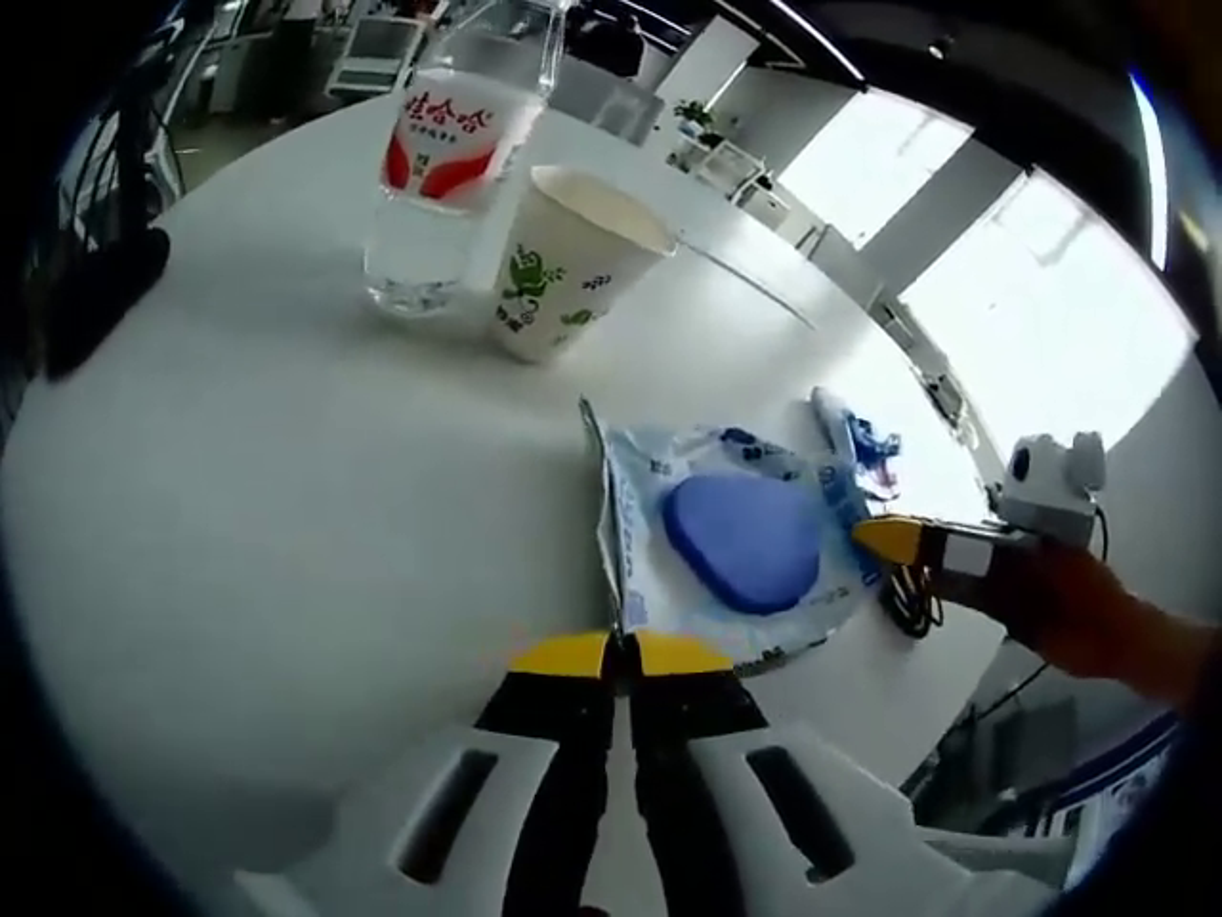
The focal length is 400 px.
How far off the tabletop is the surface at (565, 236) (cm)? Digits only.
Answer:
6.9
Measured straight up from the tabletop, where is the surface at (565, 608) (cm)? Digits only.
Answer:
0.0
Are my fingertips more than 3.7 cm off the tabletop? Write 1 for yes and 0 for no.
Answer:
0
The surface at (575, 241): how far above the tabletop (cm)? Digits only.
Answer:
6.9
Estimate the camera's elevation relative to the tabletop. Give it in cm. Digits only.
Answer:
13.2
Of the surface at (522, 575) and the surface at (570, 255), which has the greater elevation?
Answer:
surface at (570, 255)
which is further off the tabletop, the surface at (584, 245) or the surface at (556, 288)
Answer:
surface at (584, 245)
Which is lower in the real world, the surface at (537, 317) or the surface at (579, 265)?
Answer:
surface at (537, 317)
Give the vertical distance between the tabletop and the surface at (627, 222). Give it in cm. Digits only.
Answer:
7.0
